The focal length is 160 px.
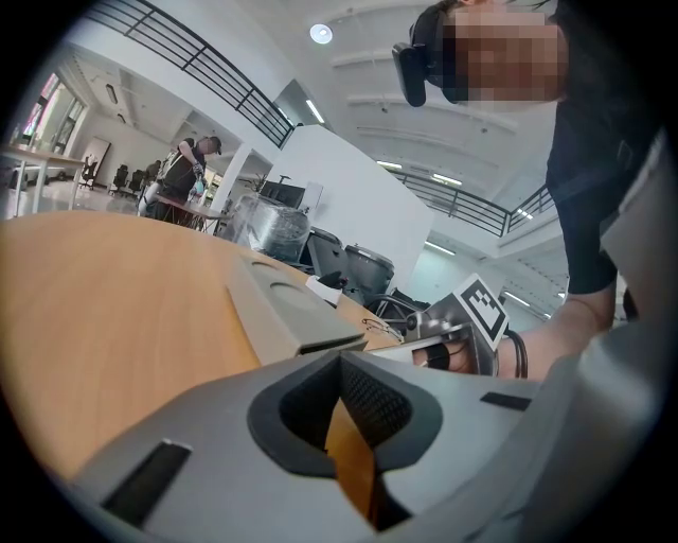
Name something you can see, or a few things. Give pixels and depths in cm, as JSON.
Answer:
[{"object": "box", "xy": [282, 312], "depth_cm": 19.9}]

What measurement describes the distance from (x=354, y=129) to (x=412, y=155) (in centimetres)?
279.8

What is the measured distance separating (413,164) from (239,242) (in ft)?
24.523

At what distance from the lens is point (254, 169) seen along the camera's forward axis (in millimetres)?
4830

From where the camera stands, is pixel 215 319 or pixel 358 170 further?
pixel 358 170

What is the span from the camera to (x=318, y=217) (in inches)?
134.68

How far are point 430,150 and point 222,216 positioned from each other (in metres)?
7.196

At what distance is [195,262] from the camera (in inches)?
14.14

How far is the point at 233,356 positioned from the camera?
0.587 feet

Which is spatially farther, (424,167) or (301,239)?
(424,167)

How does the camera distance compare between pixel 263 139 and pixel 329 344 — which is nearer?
pixel 329 344

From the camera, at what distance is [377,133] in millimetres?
5448

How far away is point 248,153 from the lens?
354.6cm

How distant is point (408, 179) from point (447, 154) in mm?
2377

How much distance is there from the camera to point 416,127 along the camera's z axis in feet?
14.316

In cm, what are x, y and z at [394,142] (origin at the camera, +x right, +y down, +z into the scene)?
(234.9, -530.2, 551.8)

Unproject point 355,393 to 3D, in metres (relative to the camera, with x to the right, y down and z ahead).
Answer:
(0.010, 0.076, 0.082)

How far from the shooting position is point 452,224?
3863 mm
